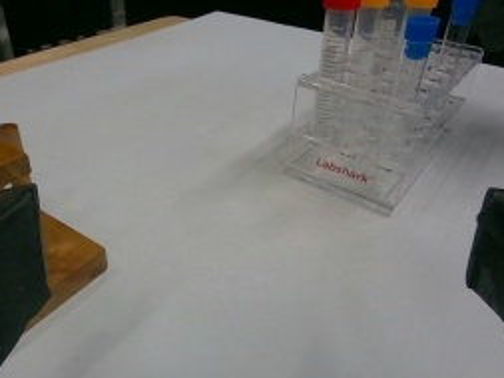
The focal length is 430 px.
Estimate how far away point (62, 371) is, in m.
0.183
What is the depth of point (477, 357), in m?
0.193
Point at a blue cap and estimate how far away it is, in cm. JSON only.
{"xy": [421, 24], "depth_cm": 22.3}
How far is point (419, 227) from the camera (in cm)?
26.9
